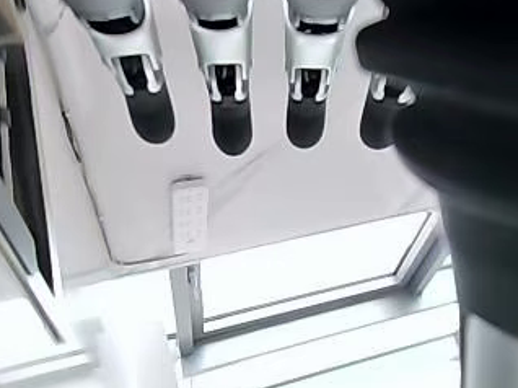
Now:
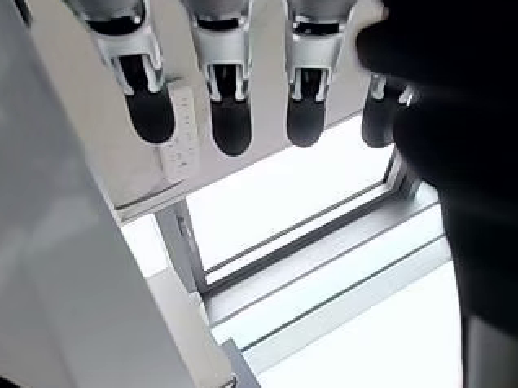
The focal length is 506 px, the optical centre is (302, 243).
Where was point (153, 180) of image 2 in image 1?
[164, 246]
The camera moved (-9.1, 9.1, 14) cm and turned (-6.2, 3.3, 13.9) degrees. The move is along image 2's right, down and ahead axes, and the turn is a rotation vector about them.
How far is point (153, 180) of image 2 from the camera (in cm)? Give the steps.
Same point in image 1: (164, 246)
Lens distortion: small
Without the rotation = (164, 246) rotated by (6.2, -3.3, -13.9) degrees = (130, 229)
Shift in y = 229 - 180 = 49 px
Pixels from centre = 229 - 243 = -14 px
Depth = (focal length · move down - pixels from centre · move ahead) / shift = (506 · 9.1 - (-14) · 14) / 49 = (4604.6 - (-196)) / 49 = 4800.6 / 49 = 98.0 cm
